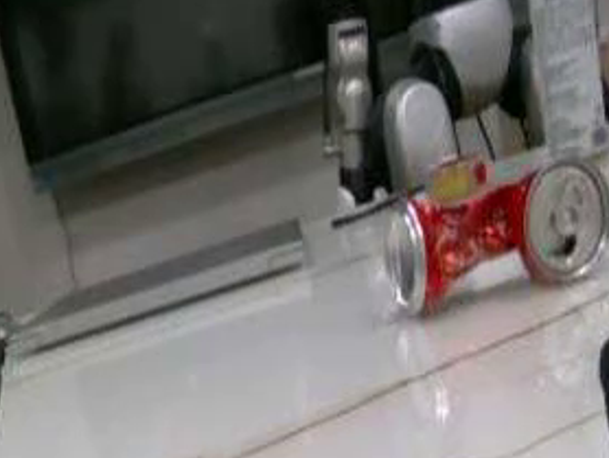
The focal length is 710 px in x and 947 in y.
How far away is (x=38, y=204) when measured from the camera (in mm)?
2511

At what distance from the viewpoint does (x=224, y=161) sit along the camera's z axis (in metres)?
2.543

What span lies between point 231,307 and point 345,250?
0.447 feet

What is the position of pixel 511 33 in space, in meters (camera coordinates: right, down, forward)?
(0.296, -0.209, 1.103)

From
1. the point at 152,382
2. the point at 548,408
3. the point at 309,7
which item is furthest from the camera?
the point at 309,7

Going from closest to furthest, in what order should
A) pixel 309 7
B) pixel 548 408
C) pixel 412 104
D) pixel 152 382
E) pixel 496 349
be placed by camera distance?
1. pixel 548 408
2. pixel 496 349
3. pixel 152 382
4. pixel 412 104
5. pixel 309 7

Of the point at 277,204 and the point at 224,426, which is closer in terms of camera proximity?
the point at 224,426

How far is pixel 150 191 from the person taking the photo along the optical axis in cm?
253.6

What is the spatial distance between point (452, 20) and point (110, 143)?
156.2 centimetres

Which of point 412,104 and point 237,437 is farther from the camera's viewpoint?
point 412,104

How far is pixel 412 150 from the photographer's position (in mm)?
1026

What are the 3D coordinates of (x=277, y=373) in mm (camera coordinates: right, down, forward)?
(-18, 68, 439)

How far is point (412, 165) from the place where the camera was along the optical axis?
3.360 ft

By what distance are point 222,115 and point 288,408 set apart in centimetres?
204.7

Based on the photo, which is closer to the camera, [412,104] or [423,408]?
[423,408]

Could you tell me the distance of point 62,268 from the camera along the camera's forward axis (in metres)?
2.537

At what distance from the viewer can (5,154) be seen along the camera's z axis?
2.486m

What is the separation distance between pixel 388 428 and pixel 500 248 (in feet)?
0.521

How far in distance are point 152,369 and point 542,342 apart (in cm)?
27.9

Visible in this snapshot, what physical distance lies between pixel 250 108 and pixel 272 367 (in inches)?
77.69

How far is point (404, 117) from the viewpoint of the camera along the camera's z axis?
40.77 inches

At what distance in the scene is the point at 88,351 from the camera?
2.045ft

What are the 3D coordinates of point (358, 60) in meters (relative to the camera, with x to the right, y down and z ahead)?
(0.076, -0.188, 1.114)
